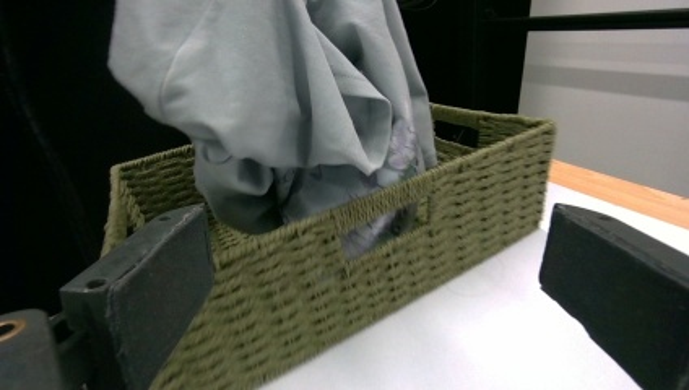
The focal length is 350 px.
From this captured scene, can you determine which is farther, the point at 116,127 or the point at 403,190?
the point at 116,127

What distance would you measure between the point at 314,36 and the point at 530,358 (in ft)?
0.868

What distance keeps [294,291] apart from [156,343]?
0.590ft

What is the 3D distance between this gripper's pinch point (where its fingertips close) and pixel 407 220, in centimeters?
17.7

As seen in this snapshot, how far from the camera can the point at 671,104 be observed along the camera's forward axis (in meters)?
1.143

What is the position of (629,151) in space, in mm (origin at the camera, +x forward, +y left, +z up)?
(1283, -1047, 157)

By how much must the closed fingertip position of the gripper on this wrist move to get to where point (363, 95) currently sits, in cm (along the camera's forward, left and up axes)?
(12.2, -0.4, 7.3)

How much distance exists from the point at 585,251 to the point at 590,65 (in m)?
1.583

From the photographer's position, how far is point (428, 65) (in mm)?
1446

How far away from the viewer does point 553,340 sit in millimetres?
261

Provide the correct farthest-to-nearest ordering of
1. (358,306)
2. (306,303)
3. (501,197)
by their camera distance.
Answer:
(501,197), (358,306), (306,303)

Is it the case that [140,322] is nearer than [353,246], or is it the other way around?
[140,322]

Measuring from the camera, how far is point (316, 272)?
0.249 m

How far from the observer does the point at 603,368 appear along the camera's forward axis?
0.237m

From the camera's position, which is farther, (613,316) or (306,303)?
(306,303)

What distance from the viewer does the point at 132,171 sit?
0.389m

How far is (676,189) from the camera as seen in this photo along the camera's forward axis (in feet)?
3.962

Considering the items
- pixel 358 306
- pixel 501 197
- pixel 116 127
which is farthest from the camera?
pixel 116 127

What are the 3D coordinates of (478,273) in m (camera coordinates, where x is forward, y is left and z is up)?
(0.331, -0.126, -0.074)

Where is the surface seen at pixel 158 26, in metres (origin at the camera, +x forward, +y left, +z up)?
(0.198, 0.105, 0.095)

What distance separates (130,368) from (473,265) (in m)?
0.321

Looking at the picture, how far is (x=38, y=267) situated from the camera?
82.6 centimetres

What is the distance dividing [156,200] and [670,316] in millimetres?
443

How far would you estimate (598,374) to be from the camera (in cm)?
23.4

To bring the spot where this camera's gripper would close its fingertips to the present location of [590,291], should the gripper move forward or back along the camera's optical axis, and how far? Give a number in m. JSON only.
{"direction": "back", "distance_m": 0.032}

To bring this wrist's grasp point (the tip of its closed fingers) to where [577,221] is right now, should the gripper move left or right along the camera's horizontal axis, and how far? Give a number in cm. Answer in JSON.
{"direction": "right", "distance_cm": 4.7}

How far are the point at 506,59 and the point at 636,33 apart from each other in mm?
396
